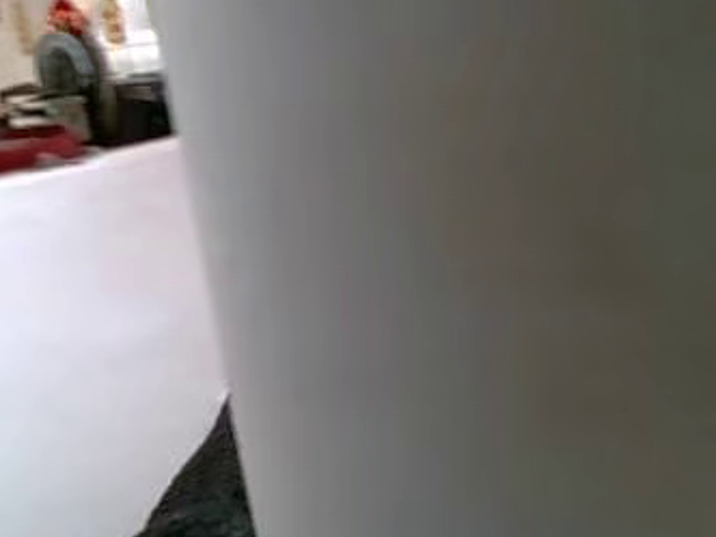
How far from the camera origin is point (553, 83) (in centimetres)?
4.6

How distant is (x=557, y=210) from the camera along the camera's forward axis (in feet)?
0.16

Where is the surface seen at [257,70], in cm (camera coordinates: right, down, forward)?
(-0.6, -1.2, 5.2)

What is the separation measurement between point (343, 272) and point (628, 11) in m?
0.02

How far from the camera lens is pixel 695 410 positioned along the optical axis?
0.05 m

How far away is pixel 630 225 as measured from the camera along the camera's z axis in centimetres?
4.8

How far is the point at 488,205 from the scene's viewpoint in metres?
0.05

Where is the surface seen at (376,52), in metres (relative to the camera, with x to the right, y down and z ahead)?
(0.001, -0.012, 0.048)

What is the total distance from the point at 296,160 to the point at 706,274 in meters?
0.02

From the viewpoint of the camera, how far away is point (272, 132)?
0.173 feet

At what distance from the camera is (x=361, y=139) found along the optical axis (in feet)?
0.16

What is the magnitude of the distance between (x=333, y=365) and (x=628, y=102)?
0.03 meters

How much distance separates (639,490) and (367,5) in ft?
0.11

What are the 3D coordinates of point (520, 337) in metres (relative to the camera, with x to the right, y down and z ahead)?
(0.010, 0.004, 0.051)

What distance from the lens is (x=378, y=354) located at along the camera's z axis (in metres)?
0.06

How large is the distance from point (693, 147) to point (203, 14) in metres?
0.03

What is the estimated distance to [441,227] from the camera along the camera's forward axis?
0.163 feet
